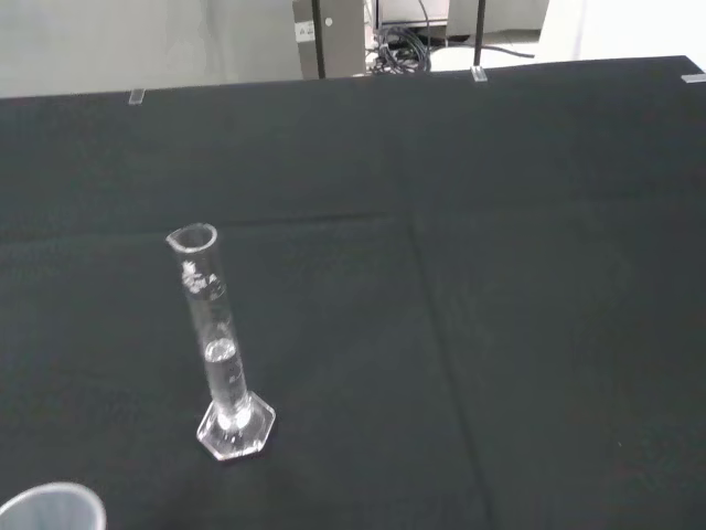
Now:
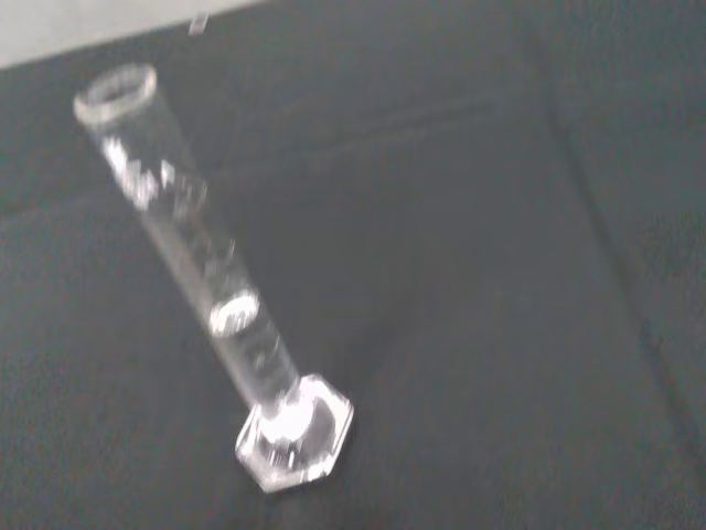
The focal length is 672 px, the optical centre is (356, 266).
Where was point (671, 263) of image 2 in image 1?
[471, 337]
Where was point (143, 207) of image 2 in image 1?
[194, 292]
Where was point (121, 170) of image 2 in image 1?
[189, 275]
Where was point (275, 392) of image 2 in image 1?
[235, 399]
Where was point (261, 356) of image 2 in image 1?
[233, 376]
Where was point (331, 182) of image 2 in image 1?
[260, 252]
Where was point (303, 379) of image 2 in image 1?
[241, 391]
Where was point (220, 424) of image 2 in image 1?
[183, 417]
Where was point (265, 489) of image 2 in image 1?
[217, 458]
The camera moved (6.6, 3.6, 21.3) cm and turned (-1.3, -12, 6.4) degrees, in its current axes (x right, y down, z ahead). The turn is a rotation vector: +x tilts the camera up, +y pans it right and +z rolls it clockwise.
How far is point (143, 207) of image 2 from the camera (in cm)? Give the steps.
In image 1: (194, 292)
Lens distortion: small
With the camera's turn undone = (194, 292) rotated by (1.3, 12, -6.4) degrees = (340, 286)
Parallax in x = 340 - 143 = 197 px
Pixels from centre = 340 - 356 = -16 px
Depth = (focal length * move right - pixels from centre * move ahead) / parallax = (672 * 6.6 - (-16) * 21.3) / 197 = (4435.2 - (-340.8)) / 197 = 4776 / 197 = 24.2 cm
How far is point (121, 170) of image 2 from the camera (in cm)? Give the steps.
In image 1: (189, 275)
Lens distortion: small
With the camera's turn undone = (189, 275) rotated by (1.3, 12, -6.4) degrees = (334, 270)
Parallax in x = 334 - 121 = 213 px
Pixels from centre = 334 - 356 = -22 px
Depth = (focal length * move right - pixels from centre * move ahead) / parallax = (672 * 6.6 - (-22) * 21.3) / 213 = (4435.2 - (-468.6)) / 213 = 4903.8 / 213 = 23.0 cm
